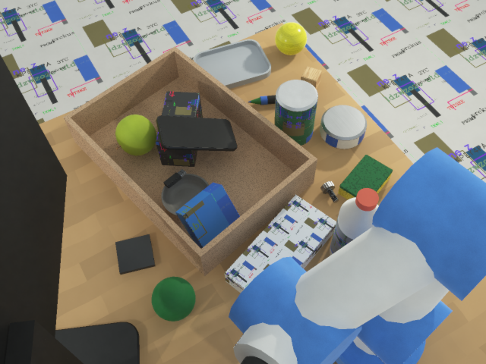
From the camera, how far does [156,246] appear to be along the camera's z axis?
885mm

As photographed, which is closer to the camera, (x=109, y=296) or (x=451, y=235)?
(x=451, y=235)

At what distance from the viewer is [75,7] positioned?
2.16 metres

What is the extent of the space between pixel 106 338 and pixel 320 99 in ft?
1.97

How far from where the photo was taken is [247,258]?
83.1 cm

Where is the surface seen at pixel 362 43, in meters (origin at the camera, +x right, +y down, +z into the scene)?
(0.459, -0.532, 2.012)

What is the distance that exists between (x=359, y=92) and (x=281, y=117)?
1.03 metres

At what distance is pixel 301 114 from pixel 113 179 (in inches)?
13.93

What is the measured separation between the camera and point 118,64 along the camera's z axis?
1.98m

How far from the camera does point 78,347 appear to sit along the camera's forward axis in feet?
2.58

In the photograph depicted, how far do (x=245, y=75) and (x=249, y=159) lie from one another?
0.21 metres

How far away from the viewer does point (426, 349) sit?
78.2 cm

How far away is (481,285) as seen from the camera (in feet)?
2.74

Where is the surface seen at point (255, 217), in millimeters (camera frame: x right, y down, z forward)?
(20, 57, 848)

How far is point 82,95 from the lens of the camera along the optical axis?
190.0 centimetres

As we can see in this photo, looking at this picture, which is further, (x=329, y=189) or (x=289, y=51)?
(x=289, y=51)

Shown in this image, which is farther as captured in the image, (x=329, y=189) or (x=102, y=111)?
(x=102, y=111)
